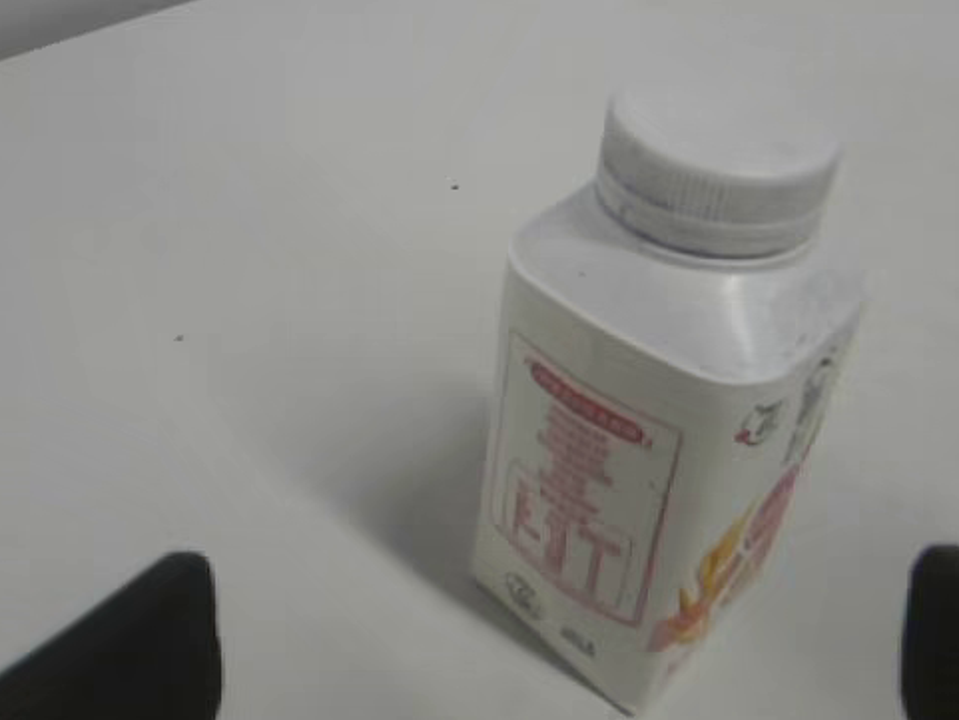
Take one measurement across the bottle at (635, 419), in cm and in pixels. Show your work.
True span ≈ 11.8 cm
Edges: (554, 647), (747, 108)
Span in pixels = √((747 − 554)² + (647 − 108)²) = 573 px
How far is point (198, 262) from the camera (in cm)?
30.3
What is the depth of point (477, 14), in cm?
46.0
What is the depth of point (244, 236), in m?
0.315
